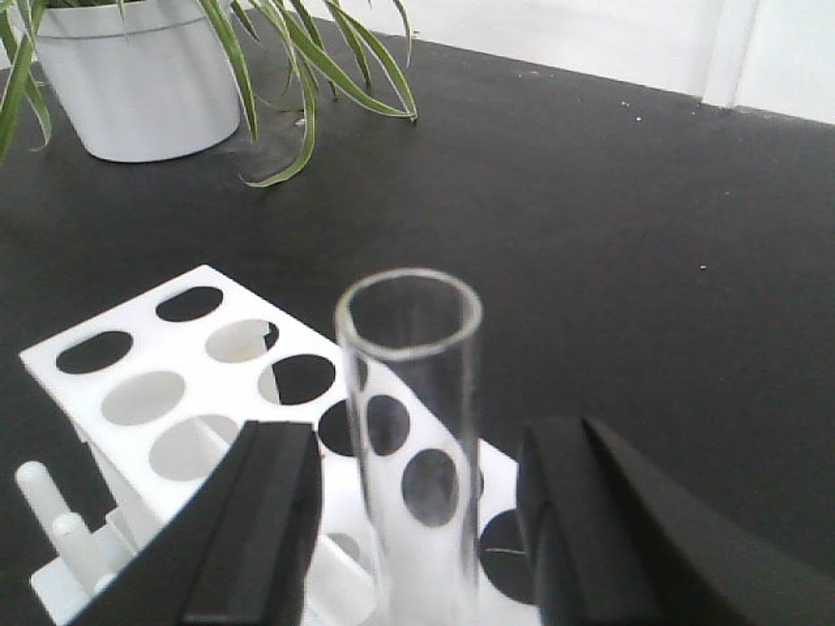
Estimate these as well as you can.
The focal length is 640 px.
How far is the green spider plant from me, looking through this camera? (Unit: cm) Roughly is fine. 63 cm, roughly.
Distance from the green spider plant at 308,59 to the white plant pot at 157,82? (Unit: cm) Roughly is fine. Best guess: 16 cm.
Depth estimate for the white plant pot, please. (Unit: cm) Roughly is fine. Maybe 52 cm.
